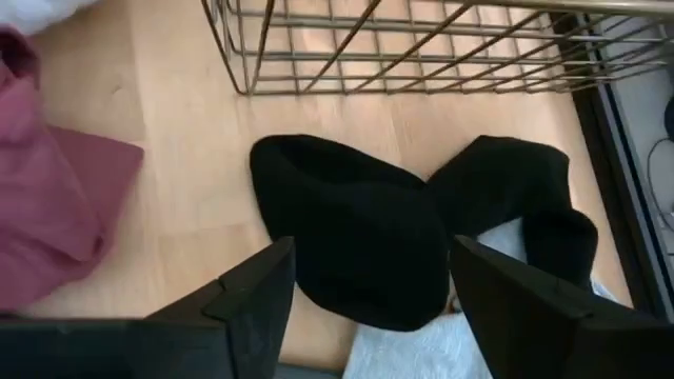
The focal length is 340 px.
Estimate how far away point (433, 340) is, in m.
0.196
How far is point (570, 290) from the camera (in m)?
0.068
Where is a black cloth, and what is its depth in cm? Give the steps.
Position in the image: (340, 200)
Edge pixels: (317, 304), (375, 159)
Apparent span = sqrt((375 - 317)**2 + (304 - 159)**2) = 156 px
Physical span ~ 8.7 cm
Depth = focal length * physical span / apparent span = 340 * 8.7 / 156 = 19.0 cm
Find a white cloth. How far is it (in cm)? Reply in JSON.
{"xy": [434, 353], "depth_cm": 19.5}
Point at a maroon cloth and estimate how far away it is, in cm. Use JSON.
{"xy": [68, 170], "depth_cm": 11.6}
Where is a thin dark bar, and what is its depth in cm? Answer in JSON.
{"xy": [424, 40], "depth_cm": 13.4}
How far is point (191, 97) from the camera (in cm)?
18.6
